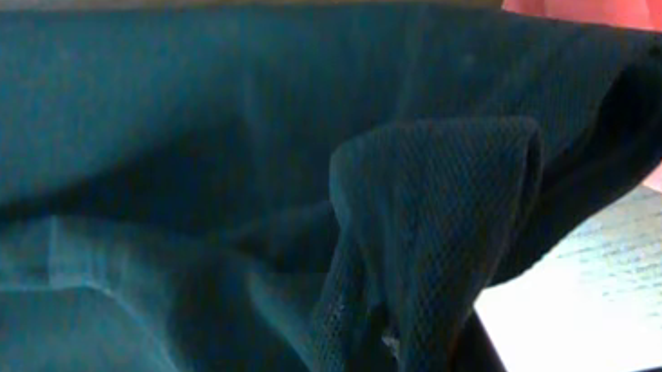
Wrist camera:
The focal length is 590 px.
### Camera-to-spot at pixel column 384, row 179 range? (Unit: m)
0.103

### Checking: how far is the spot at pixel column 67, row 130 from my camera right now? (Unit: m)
0.277

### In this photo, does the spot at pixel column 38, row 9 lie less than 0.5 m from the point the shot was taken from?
yep

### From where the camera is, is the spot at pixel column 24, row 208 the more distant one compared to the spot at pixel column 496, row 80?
yep

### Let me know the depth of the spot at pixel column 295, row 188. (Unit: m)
0.238

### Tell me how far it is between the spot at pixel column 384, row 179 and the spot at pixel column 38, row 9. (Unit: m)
0.235

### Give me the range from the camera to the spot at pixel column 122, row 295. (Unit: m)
0.261

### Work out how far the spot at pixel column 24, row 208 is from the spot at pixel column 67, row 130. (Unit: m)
0.046

